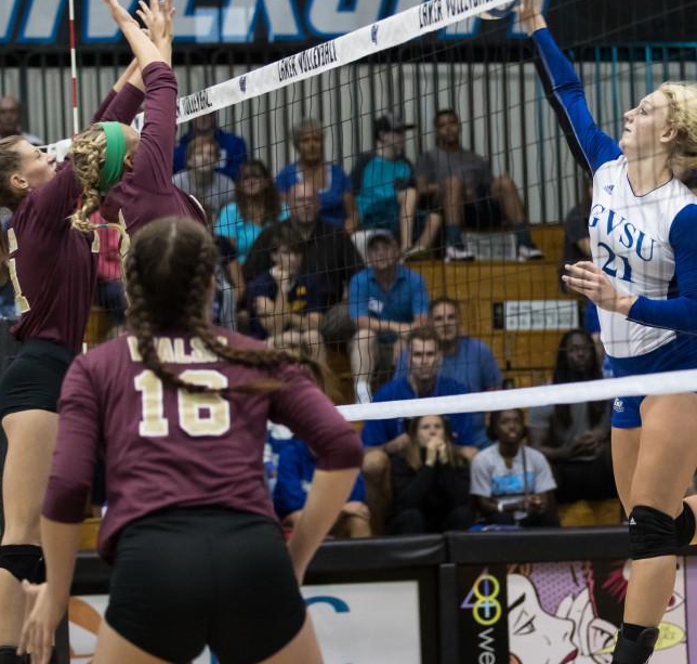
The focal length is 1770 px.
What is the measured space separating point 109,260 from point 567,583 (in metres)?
3.18

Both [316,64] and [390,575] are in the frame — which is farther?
[390,575]

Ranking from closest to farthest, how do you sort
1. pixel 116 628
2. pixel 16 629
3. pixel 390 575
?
1. pixel 116 628
2. pixel 16 629
3. pixel 390 575

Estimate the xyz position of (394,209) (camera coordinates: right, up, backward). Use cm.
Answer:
(30, 81, -1172)

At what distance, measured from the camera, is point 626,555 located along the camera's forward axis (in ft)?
31.7

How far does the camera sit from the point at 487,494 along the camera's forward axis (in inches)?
402

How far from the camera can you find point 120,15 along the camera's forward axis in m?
5.79

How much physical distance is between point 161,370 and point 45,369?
195 cm

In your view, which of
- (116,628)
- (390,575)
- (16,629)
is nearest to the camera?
(116,628)

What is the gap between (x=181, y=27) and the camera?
12.9 metres

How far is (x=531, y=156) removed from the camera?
1338 centimetres

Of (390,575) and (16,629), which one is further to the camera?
(390,575)

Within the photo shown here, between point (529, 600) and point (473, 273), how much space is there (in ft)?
8.98

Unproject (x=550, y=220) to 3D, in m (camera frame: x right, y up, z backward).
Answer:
(1.55, 0.86, -13.59)

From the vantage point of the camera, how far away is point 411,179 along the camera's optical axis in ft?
37.1

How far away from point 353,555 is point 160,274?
18.8ft

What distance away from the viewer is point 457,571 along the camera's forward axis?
9.52 meters

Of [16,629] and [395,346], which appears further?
[395,346]

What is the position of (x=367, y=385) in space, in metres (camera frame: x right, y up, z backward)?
(0.10, -0.29, -9.66)

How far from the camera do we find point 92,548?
10.1 meters

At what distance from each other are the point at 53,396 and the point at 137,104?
1006 mm

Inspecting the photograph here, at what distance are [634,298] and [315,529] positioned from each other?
180 centimetres

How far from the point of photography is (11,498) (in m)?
5.70
